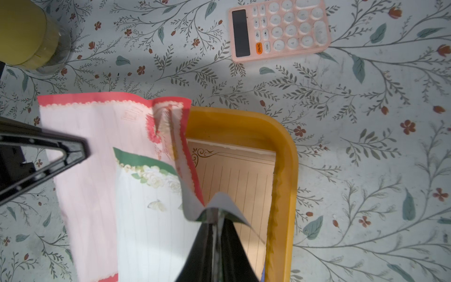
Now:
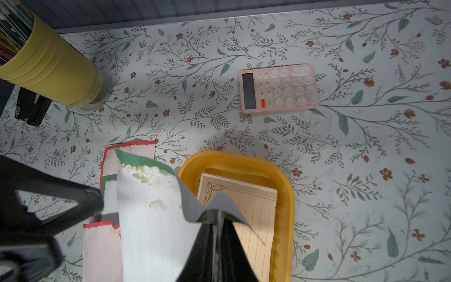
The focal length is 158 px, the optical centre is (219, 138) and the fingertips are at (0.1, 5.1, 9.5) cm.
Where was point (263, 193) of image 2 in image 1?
[259, 157]
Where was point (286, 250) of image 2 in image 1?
[286, 220]
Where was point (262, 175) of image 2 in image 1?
[257, 137]
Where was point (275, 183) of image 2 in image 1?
[274, 145]
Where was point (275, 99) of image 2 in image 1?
[274, 42]
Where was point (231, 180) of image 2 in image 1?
[221, 145]
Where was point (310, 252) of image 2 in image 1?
[313, 219]
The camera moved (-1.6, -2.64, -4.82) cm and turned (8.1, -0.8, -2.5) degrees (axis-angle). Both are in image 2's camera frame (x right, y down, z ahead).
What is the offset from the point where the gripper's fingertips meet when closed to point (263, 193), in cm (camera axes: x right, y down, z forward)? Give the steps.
Match in image 1: (259, 157)
Lens distortion: small, but non-square pixels can throw off triangulation
Depth: about 25.4 cm
Right of the camera: about 7.1 cm
Down from the camera: about 8.2 cm
From the fingertips = (right, down, depth) - fingertips = (7.1, 8.2, 25.4) - (0.1, 5.1, 9.5) = (7.0, 3.1, 15.9) cm
Between the fingers? no
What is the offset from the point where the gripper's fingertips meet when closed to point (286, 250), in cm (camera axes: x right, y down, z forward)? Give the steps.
Match in image 1: (286, 220)
Lens distortion: small
Corrected for the turn = (286, 220) rotated by (-8.1, 0.8, 2.5) degrees = (290, 255)
Shift in y = 255 - 250 = 5 px, too small to triangulate
Depth: about 19.4 cm
Right of the camera: about 8.3 cm
Down from the camera: about 12.8 cm
From the fingertips = (right, down, depth) - fingertips = (8.3, 12.8, 19.4) - (0.1, 5.1, 9.5) = (8.2, 7.7, 9.9) cm
Between the fingers? no
